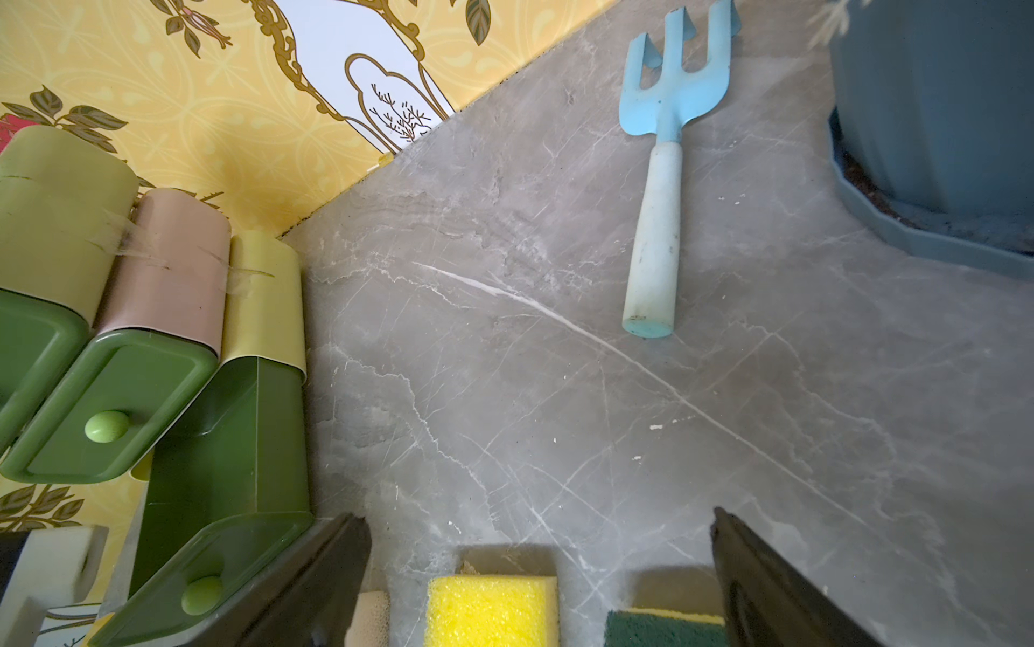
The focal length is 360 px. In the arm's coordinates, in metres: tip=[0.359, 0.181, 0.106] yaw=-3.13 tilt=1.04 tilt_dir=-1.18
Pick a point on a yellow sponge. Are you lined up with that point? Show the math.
Yellow sponge: pixel (482, 610)
Going straight down, the gripper lands at: (645, 529)
Error right in the image ~ -0.080 m
Error up in the image ~ -0.035 m
Image right, in the arm's axes = (cos(yaw), sin(yaw)) = (cos(-3.13), sin(-3.13)) = (-1.000, -0.012)
Image up, in the arm's axes = (-sin(yaw), cos(yaw)) = (0.012, -1.000)
Move = error right * image right + error up * image up = -0.080 * (-1.000, -0.012) + (-0.035) * (0.012, -1.000) = (0.080, 0.036) m
Goal = tip + move = (0.359, 0.181) + (0.080, 0.036) = (0.439, 0.217) m
Distance to move = sqrt(0.080**2 + 0.036**2) = 0.088 m
Lined up (within 0.02 m)? 0.088 >= 0.02, so no
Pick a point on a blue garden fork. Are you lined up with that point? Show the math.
Blue garden fork: pixel (658, 109)
Going straight down, the gripper lands at: (645, 529)
Error right in the image ~ 0.046 m
Error up in the image ~ 0.209 m
Image right, in the arm's axes = (cos(yaw), sin(yaw)) = (cos(-3.13), sin(-3.13)) = (-1.000, -0.012)
Image up, in the arm's axes = (-sin(yaw), cos(yaw)) = (0.012, -1.000)
Move = error right * image right + error up * image up = 0.046 * (-1.000, -0.012) + 0.209 * (0.012, -1.000) = (-0.043, -0.210) m
Goal = tip + move = (0.359, 0.181) + (-0.043, -0.210) = (0.316, -0.029) m
Distance to move = sqrt((-0.043)**2 + (-0.210)**2) = 0.214 m
Lined up (within 0.02 m)? 0.214 >= 0.02, so no
